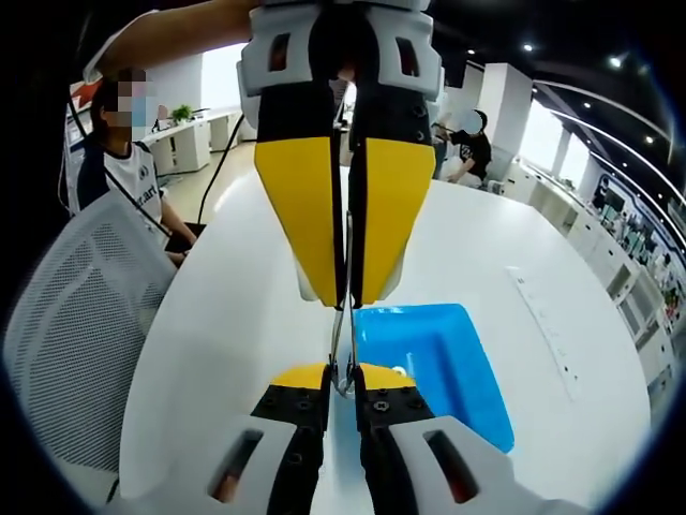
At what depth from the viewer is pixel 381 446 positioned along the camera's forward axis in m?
0.048

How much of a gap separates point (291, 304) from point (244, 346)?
76mm

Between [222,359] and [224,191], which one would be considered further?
[224,191]

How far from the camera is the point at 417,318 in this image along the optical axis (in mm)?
217

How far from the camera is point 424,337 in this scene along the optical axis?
23.8 cm

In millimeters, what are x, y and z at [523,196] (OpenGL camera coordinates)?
(2401, 875, -2260)

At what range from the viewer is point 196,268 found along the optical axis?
280 mm

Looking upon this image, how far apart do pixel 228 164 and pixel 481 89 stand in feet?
14.782

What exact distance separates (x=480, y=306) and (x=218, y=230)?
450 mm

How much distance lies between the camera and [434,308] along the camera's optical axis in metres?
0.214

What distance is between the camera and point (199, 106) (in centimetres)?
298.0

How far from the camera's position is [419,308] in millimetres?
211

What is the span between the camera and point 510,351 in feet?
0.755

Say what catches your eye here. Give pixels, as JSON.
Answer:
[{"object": "tweezers", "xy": [343, 312]}]

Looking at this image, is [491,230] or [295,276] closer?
[295,276]

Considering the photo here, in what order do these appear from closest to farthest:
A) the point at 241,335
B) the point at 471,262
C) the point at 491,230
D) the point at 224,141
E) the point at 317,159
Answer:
the point at 317,159 < the point at 241,335 < the point at 471,262 < the point at 491,230 < the point at 224,141

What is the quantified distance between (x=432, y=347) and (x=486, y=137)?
211.5 cm

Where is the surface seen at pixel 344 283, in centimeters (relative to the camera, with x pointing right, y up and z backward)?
(0.0, -0.6, -6.4)
